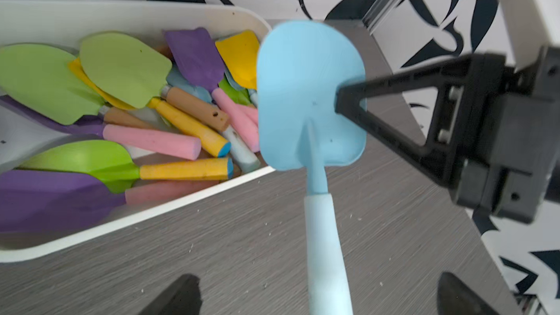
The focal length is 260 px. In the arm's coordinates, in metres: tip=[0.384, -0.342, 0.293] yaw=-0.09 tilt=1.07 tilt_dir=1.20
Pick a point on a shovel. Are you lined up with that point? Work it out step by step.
Shovel: at (307, 98)
Spot straight below the gripper: (205, 301)
Error right in the image: about 0.005 m
Error up in the image: about 0.098 m
Image right, in the arm's axes = (cos(yaw), sin(yaw)) = (cos(-0.09), sin(-0.09)) = (0.996, -0.090)
Image up, in the arm's axes = (-sin(yaw), cos(yaw)) = (0.090, 0.996)
Move = error right * image right + error up * image up = 0.005 * (0.996, -0.090) + 0.098 * (0.090, 0.996) = (0.014, 0.097) m
Goal = tip + move = (0.384, -0.342) + (0.014, 0.097) = (0.398, -0.245) m
Length of the move = sqrt(0.014^2 + 0.097^2) = 0.098 m
Lined up (within 0.02 m)? 0.098 >= 0.02, so no
